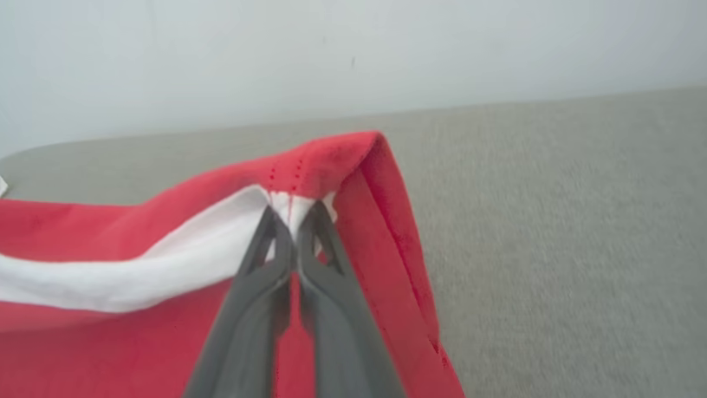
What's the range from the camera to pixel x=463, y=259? About 30.8 cm.
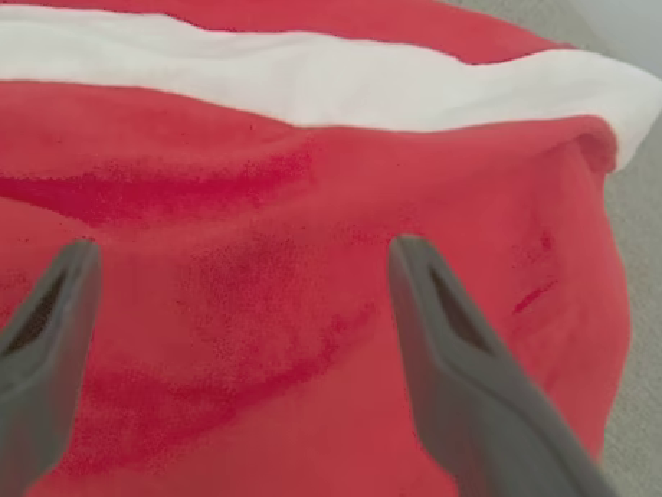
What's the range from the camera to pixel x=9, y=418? About 7.4 cm.
